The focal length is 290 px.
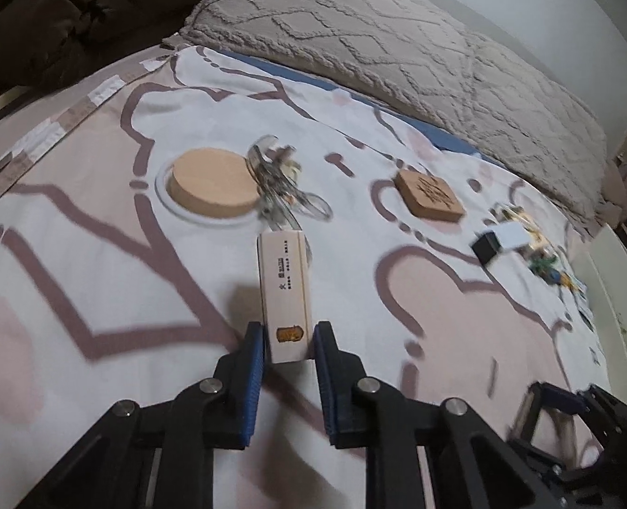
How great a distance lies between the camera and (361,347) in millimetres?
154

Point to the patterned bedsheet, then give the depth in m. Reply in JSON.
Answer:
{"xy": [55, 265], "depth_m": 0.102}

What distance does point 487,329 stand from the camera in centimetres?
20.1

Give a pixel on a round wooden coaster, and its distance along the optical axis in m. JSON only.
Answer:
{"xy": [215, 183], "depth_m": 0.179}

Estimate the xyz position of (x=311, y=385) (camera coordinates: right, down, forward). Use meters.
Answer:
(0.000, 0.063, 0.130)

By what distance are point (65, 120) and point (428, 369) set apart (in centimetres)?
31.6

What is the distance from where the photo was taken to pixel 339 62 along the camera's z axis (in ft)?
1.542

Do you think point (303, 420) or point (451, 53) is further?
point (451, 53)

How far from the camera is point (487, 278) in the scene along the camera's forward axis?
0.818ft

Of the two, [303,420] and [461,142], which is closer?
[303,420]

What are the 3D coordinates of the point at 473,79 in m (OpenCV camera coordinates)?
(0.433, -0.456, 0.571)

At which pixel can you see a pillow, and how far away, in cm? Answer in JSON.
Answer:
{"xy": [384, 30], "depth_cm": 45.9}

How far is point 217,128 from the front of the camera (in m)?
0.242

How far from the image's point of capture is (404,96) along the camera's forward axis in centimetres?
50.8

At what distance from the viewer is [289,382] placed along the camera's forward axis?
0.127 meters

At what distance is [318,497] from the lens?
0.094 metres

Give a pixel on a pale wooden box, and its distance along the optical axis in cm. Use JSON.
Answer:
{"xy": [284, 283], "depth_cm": 11.7}

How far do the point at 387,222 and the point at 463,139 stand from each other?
18.38 inches

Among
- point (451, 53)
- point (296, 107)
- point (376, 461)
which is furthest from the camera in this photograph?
point (451, 53)

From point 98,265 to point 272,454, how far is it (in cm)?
12.4

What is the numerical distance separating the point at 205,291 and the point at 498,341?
225 mm
